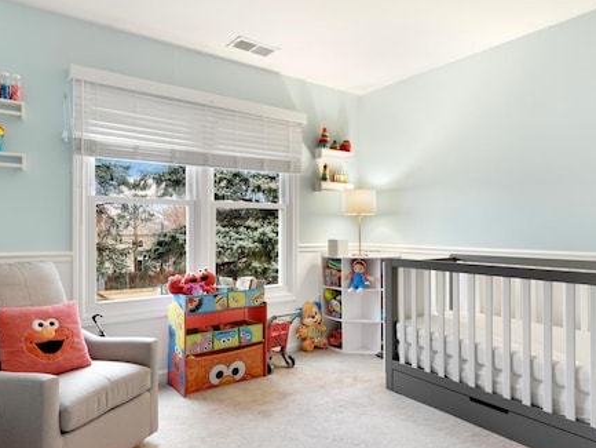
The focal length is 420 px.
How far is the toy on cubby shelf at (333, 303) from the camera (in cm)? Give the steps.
Edge pixels: (332, 288), (332, 317)
Physical size ≈ 26.1 cm
Size in pixels = 317 − 288 = 29 px
Depth = focal length × physical size ÷ size in pixels = 420 × 26.1 ÷ 29 = 378.0 cm
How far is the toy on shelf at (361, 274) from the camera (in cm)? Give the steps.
Edge pixels: (359, 258), (359, 290)
Physical size ≈ 26.8 cm
Size in pixels = 290 − 258 = 32 px
Depth = focal length × physical size ÷ size in pixels = 420 × 26.8 ÷ 32 = 351.8 cm
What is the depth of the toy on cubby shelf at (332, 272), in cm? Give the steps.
Edge pixels: (333, 258), (332, 286)
Physical size ≈ 25.4 cm
Size in pixels = √((333 − 332)² + (286 − 258)²) = 28 px
Depth = focal length × physical size ÷ size in pixels = 420 × 25.4 ÷ 28 = 381.0 cm
